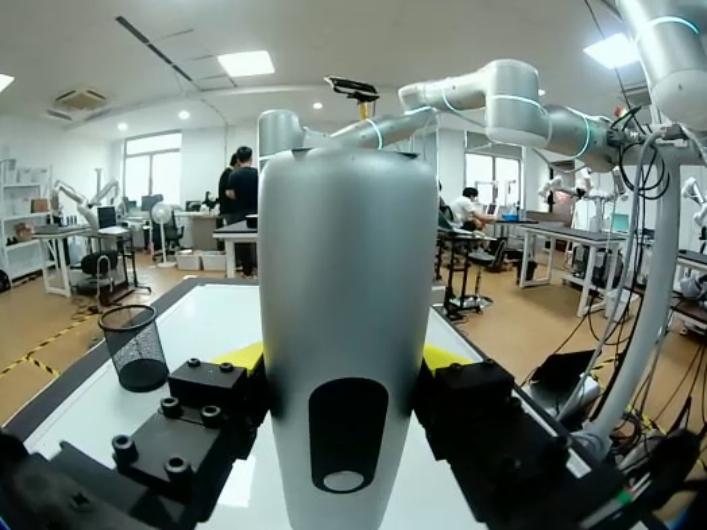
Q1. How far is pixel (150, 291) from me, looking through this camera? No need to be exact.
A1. 262 centimeters

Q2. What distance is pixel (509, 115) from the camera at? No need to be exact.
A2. 44 centimeters

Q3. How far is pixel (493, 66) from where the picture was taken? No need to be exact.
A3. 43 centimeters

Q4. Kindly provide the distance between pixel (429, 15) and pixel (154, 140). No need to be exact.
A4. 576 centimeters

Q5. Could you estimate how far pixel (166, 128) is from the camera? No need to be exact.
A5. 443 centimeters

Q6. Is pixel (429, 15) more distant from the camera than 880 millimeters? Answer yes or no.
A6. yes

